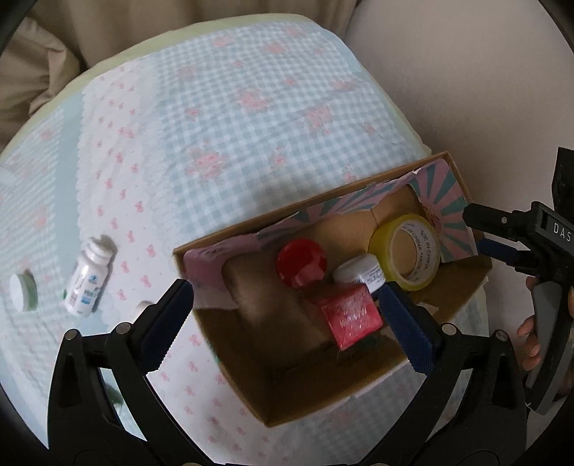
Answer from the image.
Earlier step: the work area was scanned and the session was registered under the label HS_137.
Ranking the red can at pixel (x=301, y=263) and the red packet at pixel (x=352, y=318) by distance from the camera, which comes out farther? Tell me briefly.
The red can is further away.
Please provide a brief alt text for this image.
Black gripper fingers are positioned in front of an open cardboard box of small items on a floral, checked cloth.
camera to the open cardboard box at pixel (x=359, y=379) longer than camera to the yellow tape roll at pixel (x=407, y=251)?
no
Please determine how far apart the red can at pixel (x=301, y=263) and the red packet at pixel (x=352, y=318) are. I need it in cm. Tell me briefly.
8.0 cm
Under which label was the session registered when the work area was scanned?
The session was registered under the label HS_137.
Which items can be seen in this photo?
The photo shows an open cardboard box holding a roll of tape, a round red item, a red packet and a white container, with a white bottle and other small items on a patterned cloth.
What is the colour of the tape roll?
Yellow
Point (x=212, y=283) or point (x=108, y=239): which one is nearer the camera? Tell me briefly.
Point (x=212, y=283) is closer.
